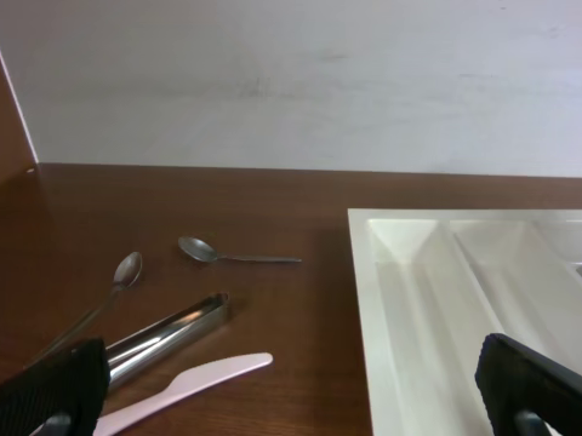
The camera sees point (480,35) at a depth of 50.4 centimeters.
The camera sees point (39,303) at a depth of 37.7 centimeters.
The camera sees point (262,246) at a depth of 44.7 centimeters.
